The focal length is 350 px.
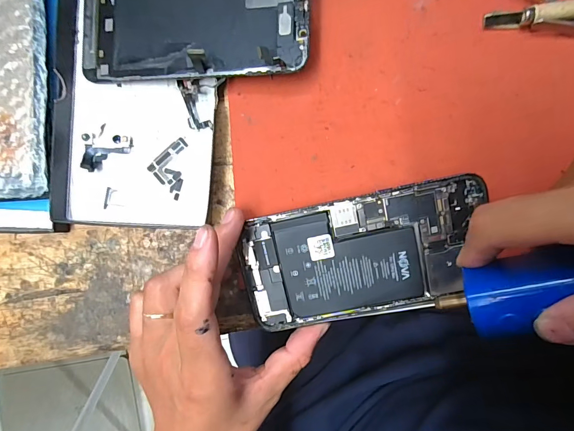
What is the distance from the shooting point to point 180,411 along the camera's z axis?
8.03 inches

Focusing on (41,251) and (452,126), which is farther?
(41,251)

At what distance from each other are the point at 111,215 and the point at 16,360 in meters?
0.126

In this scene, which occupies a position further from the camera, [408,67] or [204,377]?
[408,67]

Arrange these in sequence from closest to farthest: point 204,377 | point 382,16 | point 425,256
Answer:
point 204,377 < point 425,256 < point 382,16

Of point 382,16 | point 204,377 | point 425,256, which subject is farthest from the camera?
point 382,16

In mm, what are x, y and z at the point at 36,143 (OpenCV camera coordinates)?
(-156, -44, 237)

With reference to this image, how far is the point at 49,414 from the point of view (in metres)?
0.992

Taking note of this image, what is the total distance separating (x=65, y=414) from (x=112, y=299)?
1.050 metres

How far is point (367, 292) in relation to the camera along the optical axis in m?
0.228

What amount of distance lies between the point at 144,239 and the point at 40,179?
2.80 inches

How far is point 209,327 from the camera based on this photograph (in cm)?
18.5

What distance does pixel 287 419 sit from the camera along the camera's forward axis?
0.399 m

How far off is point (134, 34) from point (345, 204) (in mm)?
180

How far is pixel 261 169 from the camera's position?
246 millimetres

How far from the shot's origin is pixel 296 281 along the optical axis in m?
0.233

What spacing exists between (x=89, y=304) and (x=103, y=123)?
0.418ft

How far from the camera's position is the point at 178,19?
244 mm

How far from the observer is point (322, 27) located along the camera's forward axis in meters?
0.246

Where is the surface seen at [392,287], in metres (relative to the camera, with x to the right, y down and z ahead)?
(0.070, 0.048, 0.226)

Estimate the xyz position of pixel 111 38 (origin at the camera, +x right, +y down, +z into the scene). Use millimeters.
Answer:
(-117, -117, 255)

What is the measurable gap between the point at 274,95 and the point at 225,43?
1.70 inches

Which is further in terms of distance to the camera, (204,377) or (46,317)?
(46,317)
